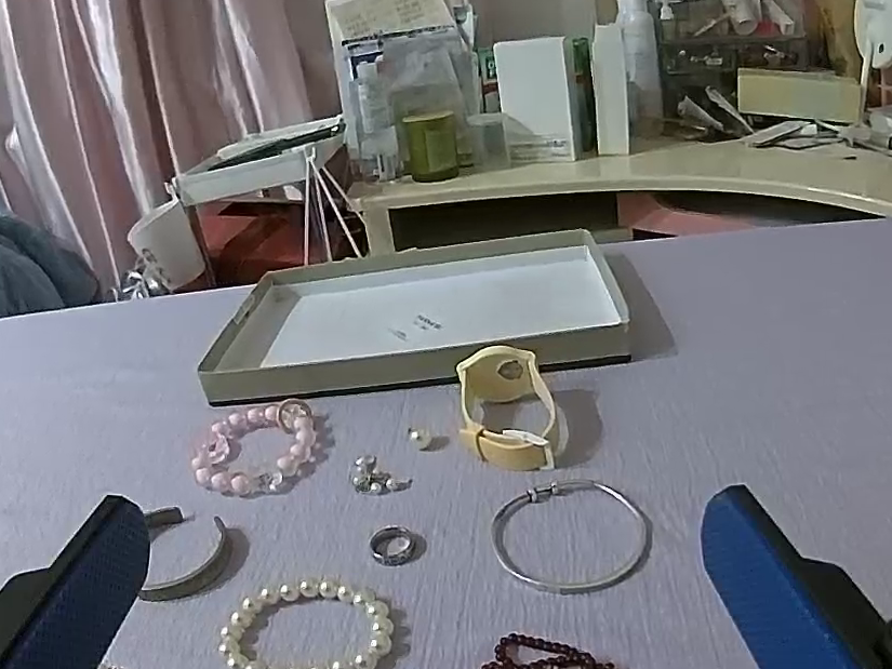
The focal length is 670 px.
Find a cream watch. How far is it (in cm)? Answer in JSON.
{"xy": [503, 372], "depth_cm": 38.8}
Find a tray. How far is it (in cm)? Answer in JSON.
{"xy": [371, 323], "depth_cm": 53.6}
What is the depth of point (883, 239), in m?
0.513
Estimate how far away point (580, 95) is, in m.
0.949
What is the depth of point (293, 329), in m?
0.553
